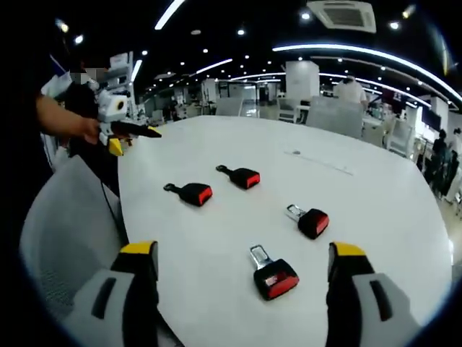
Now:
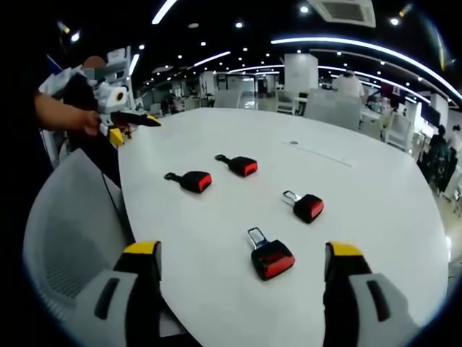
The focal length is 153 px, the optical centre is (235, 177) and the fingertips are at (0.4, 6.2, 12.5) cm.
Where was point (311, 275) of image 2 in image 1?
[315, 294]
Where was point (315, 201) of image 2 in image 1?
[321, 216]
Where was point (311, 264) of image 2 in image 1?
[315, 283]
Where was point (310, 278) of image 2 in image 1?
[314, 298]
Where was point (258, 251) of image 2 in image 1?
[261, 271]
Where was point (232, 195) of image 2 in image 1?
[233, 209]
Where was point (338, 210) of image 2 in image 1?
[342, 220]
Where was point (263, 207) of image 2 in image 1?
[266, 223]
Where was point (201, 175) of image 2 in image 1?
[201, 187]
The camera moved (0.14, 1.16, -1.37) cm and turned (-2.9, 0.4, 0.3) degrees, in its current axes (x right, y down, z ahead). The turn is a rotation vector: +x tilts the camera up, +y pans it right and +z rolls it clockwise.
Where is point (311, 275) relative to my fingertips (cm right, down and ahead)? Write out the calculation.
In image 1: (315, 294)
Lens distortion: too large to triangulate
Depth ≈ 16.6 cm
Right of the camera ≈ 10.9 cm
Down from the camera ≈ 13.9 cm
Offset = (right, down, depth) − fingertips = (10.9, 13.9, 16.6) − (0.4, 6.2, 12.5) = (10.5, 7.7, 4.1) cm
Would closing now pinch that exact spot? no
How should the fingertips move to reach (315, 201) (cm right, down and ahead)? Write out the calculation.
In image 1: (321, 216)
Lens distortion: too large to triangulate
Depth ≈ 25.4 cm
Right of the camera ≈ 14.9 cm
Down from the camera ≈ 4.4 cm
Offset = (right, down, depth) − fingertips = (14.9, 4.4, 25.4) − (0.4, 6.2, 12.5) = (14.5, -1.8, 12.9) cm
Would closing now pinch that exact spot? no
